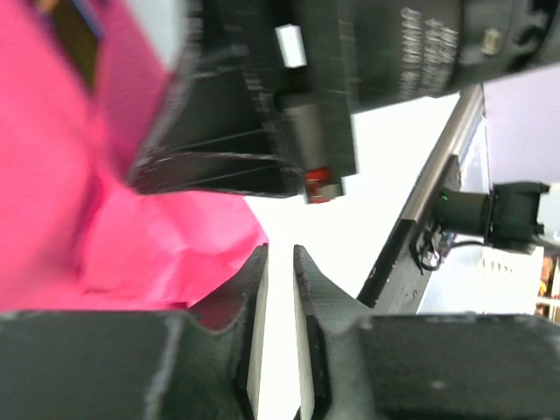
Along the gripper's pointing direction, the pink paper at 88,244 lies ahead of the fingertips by 0.6 centimeters.
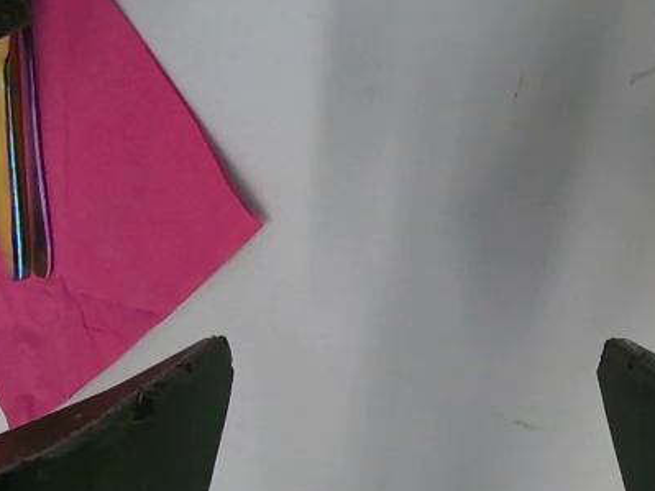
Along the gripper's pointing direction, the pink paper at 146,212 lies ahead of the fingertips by 12.3 centimeters.
